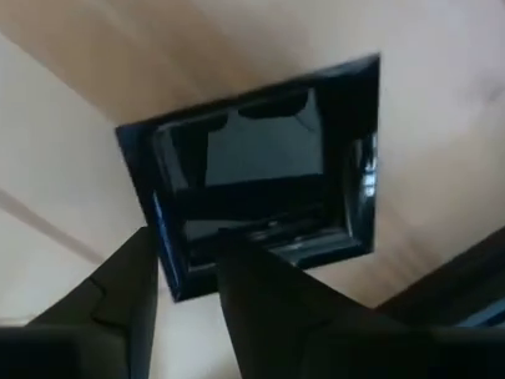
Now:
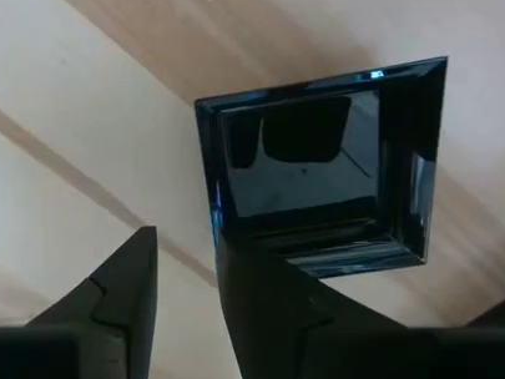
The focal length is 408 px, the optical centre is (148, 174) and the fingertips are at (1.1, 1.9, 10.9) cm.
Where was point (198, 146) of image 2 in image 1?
[123, 162]
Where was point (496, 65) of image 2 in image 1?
[422, 67]
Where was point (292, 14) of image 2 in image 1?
[217, 17]
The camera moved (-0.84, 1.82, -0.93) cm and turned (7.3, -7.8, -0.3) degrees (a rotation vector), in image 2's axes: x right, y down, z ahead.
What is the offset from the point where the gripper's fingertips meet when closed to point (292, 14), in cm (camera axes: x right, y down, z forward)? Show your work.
Same point in image 1: (217, 17)
Lens distortion: small
Corrected for the turn = (217, 17) rotated by (-7.3, 7.8, 0.3) degrees = (273, 71)
Shift in y = 71 - 14 = 57 px
Pixels from centre = 71 - 174 = -103 px
Depth = (focal length * move down - pixels from centre * move ahead) / shift = (408 * 1.82 - (-103) * (-0.93)) / 57 = (742.56 - 95.79) / 57 = 646.77 / 57 = 11.3 cm
Right of the camera = (x - centre x) * depth / focal length = (292 - 148) * 11.3 / 408 = 4.0 cm
Down from the camera = (y - centre y) * depth / focal length = (14 - 174) * 11.3 / 408 = -4.4 cm
Offset = (right, down, depth) - fingertips = (4.0, -4.4, 11.3) - (1.1, 1.9, 10.9) = (2.9, -6.3, 0.4) cm
Is that point where the fingertips would close? no
